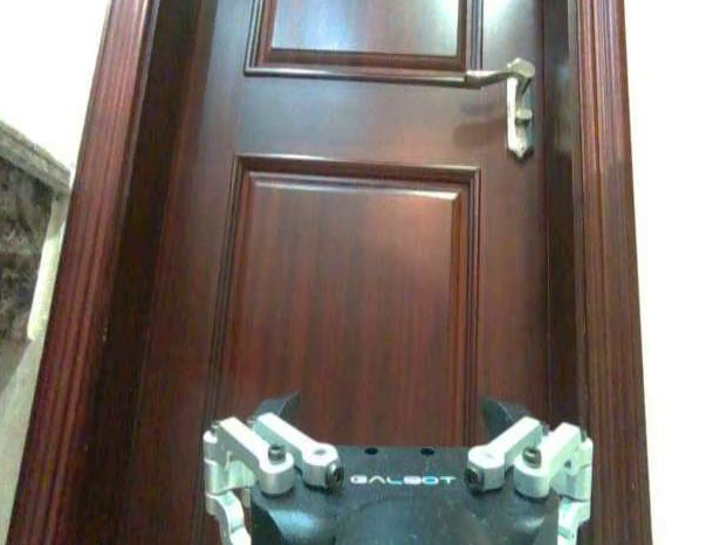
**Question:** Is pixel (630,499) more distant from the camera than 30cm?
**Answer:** Yes.

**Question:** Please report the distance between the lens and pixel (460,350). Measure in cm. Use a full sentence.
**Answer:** Seen from the camera, pixel (460,350) lies at a depth of 60.7cm.

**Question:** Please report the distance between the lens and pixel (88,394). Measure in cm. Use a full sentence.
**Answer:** The range from the camera to pixel (88,394) is 52.7cm.

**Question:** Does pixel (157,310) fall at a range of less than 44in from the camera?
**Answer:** Yes.

